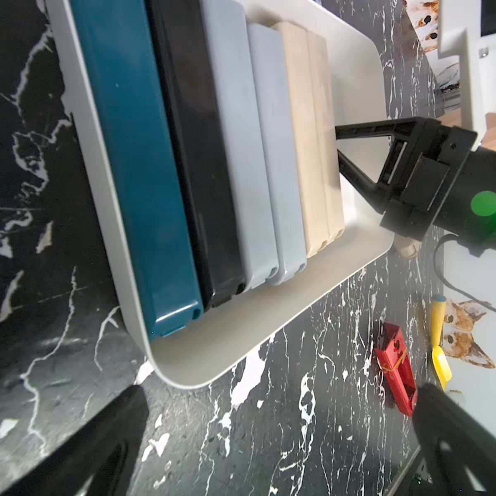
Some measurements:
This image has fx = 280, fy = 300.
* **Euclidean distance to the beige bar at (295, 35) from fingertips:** 18 centimetres
